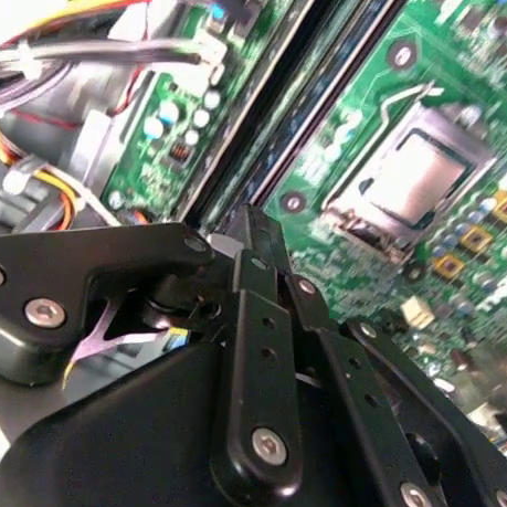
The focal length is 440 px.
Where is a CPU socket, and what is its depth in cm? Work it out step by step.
Position in the image: (428, 160)
Edges: (357, 242), (461, 126)
Size in pixels = √((461 − 357)² + (242 − 126)²) = 156 px
Actual size ≈ 6.7 cm
Distance from the camera = focal length × actual size / size in pixels = 440 × 6.7 / 156 = 18.9 cm
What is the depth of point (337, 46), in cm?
16.9
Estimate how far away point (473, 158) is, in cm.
18.5
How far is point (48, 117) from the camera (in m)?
0.21
